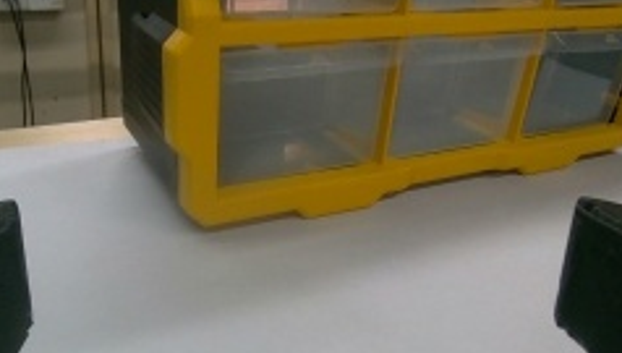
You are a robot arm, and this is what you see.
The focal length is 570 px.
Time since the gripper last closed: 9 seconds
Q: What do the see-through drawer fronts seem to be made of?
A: Clear plastic
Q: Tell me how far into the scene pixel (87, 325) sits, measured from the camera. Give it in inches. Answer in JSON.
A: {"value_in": 9.4}
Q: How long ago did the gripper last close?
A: 9 seconds
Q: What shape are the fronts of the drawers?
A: The drawer fronts are roughly rectangular.
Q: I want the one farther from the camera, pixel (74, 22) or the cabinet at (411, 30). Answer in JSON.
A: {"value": "pixel (74, 22)"}
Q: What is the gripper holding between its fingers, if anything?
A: Nothing
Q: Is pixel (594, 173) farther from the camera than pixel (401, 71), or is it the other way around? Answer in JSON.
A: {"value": "pixel (594, 173)"}
